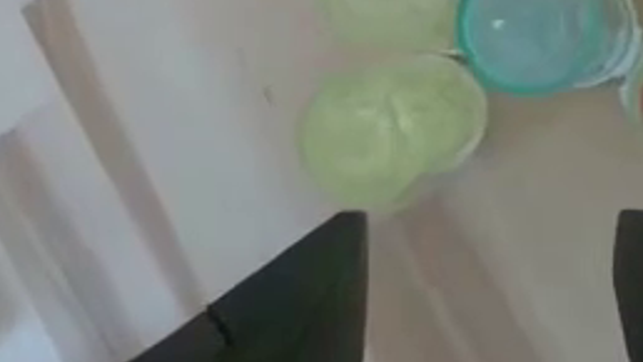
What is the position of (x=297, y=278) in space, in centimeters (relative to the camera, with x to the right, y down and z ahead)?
(-0.2, 1.0, 8.6)

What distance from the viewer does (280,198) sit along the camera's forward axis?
20.9 centimetres

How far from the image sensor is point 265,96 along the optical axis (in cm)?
20.7

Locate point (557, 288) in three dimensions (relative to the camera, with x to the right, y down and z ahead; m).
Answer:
(0.055, 0.025, 0.186)

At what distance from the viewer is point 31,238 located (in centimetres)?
24.2

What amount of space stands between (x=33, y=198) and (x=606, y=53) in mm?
173

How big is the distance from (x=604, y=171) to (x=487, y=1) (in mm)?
73

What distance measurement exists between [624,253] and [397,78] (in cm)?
4.9

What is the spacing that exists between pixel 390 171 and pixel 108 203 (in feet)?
0.379

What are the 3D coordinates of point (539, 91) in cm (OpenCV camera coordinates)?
(3.3, -1.4, 12.1)

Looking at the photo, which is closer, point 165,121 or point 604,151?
point 604,151

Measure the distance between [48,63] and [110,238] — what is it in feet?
0.167

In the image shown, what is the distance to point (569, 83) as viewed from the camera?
0.119 metres

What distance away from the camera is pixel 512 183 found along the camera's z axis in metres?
0.186

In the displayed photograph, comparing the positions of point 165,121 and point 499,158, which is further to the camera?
point 165,121

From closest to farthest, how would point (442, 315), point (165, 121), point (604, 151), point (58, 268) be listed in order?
point (604, 151) → point (442, 315) → point (165, 121) → point (58, 268)

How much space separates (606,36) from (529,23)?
0.47 inches

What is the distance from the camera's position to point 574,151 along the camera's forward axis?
0.588 feet

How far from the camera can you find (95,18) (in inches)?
8.78

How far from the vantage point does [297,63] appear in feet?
0.663

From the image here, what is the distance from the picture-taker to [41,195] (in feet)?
0.782

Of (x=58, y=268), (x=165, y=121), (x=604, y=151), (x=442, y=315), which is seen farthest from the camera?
(x=58, y=268)

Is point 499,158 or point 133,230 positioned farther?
point 133,230
